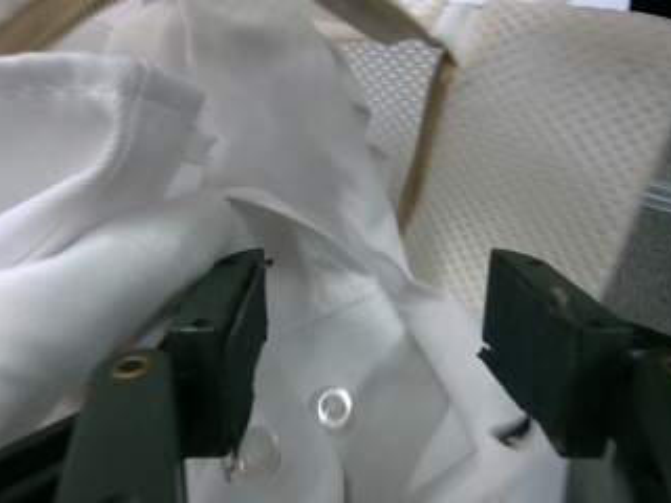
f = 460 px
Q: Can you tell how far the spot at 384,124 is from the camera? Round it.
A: Approximately 21cm.
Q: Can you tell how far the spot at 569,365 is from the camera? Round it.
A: Approximately 7cm.
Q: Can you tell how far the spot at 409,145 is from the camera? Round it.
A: Approximately 21cm.
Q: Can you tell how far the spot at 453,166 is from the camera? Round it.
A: Approximately 20cm.
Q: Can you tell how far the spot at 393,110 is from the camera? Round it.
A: Approximately 21cm.
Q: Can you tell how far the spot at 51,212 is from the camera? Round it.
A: Approximately 9cm.
